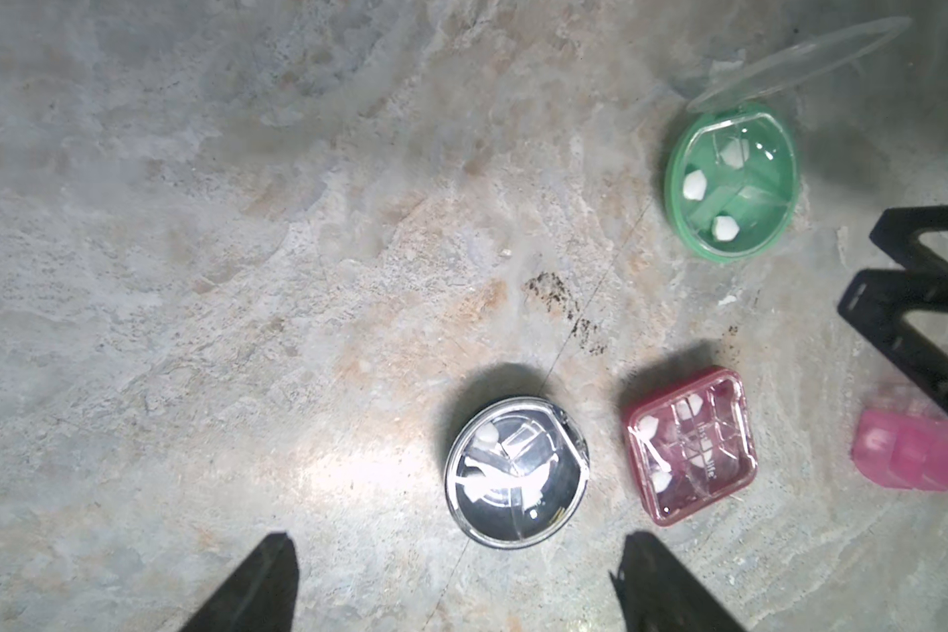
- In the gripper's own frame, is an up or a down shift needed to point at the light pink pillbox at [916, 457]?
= down
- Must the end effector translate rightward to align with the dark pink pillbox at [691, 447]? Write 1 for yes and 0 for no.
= 1
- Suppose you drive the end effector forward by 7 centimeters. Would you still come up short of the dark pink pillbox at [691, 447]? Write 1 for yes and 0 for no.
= 1
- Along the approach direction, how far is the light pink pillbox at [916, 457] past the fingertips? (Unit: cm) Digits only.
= 13.8
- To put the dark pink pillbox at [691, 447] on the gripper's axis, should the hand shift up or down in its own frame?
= down
